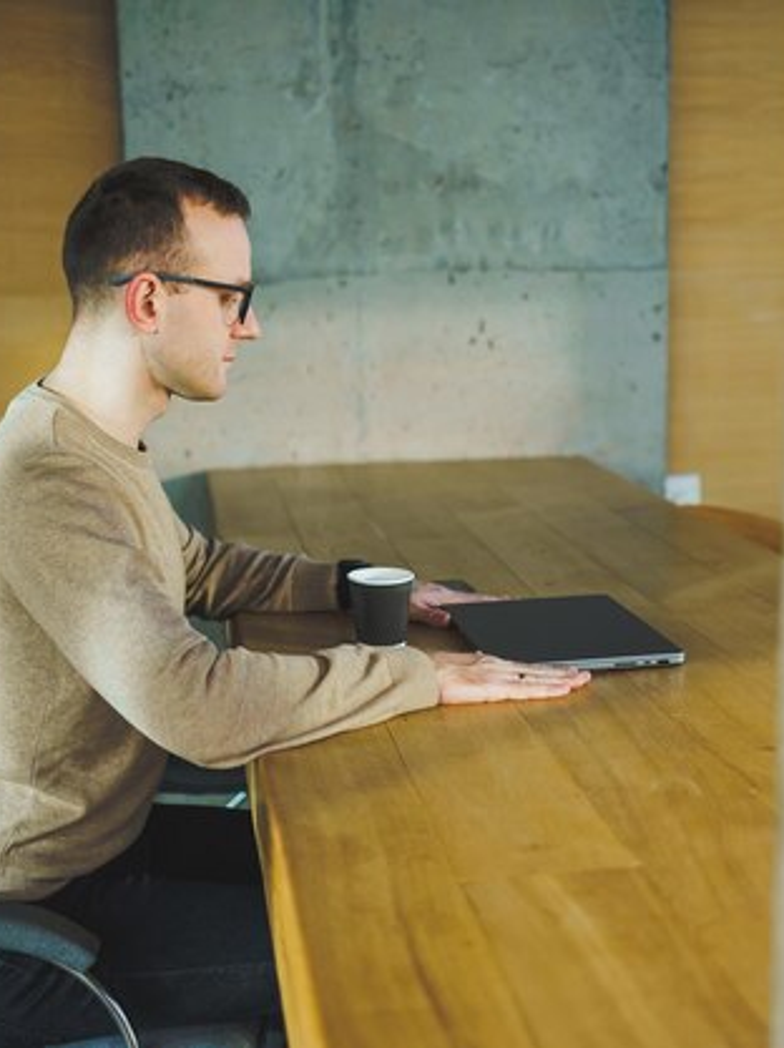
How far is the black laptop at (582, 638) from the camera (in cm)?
204.9
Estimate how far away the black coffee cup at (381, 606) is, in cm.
198.7
